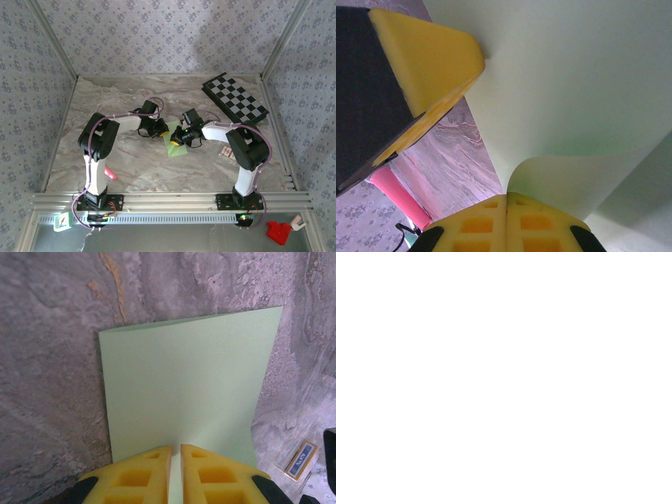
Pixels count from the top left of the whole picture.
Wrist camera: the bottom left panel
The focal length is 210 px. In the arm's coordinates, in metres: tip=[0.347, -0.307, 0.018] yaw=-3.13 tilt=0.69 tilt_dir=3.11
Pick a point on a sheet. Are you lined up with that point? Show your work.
Sheet: pixel (189, 388)
Spot straight below the gripper: (171, 453)
Offset right in the image ≈ 0.008 m
Offset up in the image ≈ 0.032 m
Image right, in the arm's axes = (cos(yaw), sin(yaw)) = (cos(-3.13), sin(-3.13)) = (-1.000, -0.012)
Image up, in the arm's axes = (-sin(yaw), cos(yaw)) = (0.012, -1.000)
Move = offset right * image right + offset up * image up = 0.008 * (-1.000, -0.012) + 0.032 * (0.012, -1.000) = (-0.008, -0.032) m
New position = tip + move = (0.347, -0.307) + (-0.008, -0.032) = (0.339, -0.339) m
Distance to move = sqrt((-0.008)^2 + (-0.032)^2) = 0.033 m
Lined up (within 0.02 m)? 0.033 >= 0.02, so no
